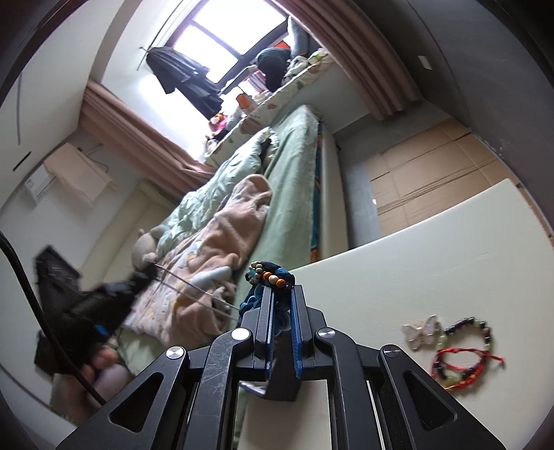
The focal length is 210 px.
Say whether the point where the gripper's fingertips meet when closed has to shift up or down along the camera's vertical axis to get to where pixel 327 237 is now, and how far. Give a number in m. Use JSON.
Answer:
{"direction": "up", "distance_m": 0.040}

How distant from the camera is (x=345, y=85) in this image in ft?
3.97

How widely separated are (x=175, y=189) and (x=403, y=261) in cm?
237.5

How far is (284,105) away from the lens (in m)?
1.42

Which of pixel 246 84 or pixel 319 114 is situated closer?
pixel 319 114

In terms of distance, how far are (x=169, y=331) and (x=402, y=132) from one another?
152.6cm

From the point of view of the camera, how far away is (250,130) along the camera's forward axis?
1.62 metres

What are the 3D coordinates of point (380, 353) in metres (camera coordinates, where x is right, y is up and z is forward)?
(0.038, -0.044, 0.066)

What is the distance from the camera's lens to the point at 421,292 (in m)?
0.20

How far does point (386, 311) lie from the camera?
8.60 inches

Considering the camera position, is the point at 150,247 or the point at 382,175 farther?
the point at 150,247

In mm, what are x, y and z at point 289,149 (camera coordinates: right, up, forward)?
(39, 385, 869)

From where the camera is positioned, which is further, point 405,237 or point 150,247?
point 150,247

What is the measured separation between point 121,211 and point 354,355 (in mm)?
2590

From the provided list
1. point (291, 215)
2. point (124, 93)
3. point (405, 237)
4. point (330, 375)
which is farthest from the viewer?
point (124, 93)

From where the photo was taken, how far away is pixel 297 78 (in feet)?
4.08

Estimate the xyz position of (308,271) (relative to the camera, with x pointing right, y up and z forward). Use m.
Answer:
(0.047, -0.055, 0.355)

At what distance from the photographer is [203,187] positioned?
49.52 inches

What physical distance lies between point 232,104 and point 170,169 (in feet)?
3.55

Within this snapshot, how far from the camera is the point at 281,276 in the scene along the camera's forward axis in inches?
4.97

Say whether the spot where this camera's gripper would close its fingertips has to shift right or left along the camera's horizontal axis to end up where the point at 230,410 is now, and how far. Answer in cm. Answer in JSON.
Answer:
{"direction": "left", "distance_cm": 1.6}

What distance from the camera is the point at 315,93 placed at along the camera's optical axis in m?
1.31

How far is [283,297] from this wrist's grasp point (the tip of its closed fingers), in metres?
0.008

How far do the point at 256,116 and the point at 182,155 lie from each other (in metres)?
0.85

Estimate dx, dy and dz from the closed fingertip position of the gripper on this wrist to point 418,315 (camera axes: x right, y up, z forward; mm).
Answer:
(149, -47, 57)

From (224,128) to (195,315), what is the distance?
7.336 feet

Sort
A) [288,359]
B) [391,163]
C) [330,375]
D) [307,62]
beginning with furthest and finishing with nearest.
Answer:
[307,62], [391,163], [288,359], [330,375]
